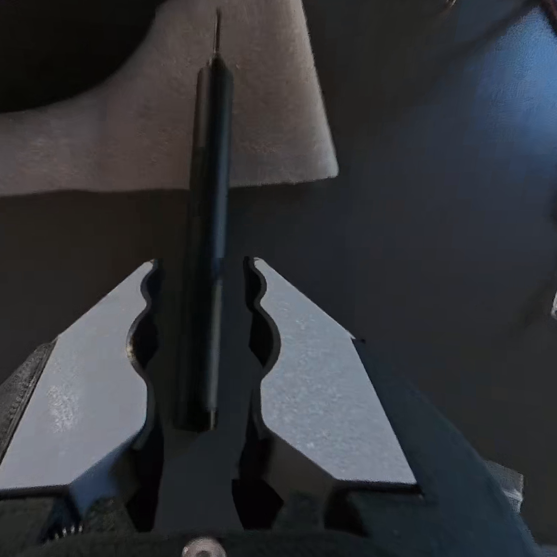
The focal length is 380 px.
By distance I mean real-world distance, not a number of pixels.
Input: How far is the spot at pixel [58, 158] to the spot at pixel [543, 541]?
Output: Approx. 257 millimetres.
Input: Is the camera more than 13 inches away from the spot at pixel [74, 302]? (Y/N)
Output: N.
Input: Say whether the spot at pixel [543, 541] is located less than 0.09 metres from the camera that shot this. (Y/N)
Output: N.
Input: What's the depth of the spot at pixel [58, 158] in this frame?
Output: Approx. 153 millimetres.
